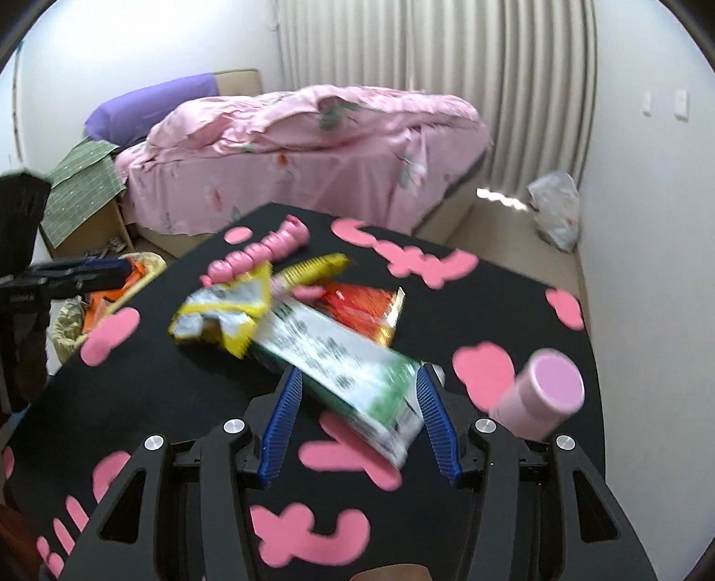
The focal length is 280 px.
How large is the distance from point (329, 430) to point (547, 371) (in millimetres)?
155

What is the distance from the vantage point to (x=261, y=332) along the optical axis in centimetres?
20.5

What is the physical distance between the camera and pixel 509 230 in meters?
1.482

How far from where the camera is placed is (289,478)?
0.497 ft

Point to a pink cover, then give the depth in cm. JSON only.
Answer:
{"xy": [312, 149], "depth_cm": 48.8}

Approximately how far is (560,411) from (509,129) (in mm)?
2121

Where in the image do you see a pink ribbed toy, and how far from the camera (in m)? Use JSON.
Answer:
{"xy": [262, 252], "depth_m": 0.309}

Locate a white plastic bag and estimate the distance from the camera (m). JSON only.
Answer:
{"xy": [555, 209], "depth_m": 1.271}

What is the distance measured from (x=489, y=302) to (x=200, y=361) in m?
0.306

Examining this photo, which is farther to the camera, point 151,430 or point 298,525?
point 151,430

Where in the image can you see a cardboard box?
[99,229]

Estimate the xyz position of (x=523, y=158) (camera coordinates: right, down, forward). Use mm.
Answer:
(1198, -967, 1635)

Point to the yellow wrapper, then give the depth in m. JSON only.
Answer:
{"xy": [225, 310], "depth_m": 0.201}

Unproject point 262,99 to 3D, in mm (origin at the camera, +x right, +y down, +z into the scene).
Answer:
(-323, -652, 765)

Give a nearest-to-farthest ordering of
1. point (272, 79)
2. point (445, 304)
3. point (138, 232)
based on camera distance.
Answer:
point (445, 304), point (138, 232), point (272, 79)

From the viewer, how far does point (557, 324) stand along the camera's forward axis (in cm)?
28.0

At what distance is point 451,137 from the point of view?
796 millimetres

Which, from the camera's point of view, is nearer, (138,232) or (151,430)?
(151,430)

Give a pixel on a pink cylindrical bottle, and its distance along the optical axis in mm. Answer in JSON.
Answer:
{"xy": [541, 397], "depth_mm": 139}

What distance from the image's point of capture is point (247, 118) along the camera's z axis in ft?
2.056

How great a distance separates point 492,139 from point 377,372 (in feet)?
6.976

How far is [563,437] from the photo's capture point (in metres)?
0.060

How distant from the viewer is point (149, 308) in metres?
0.257
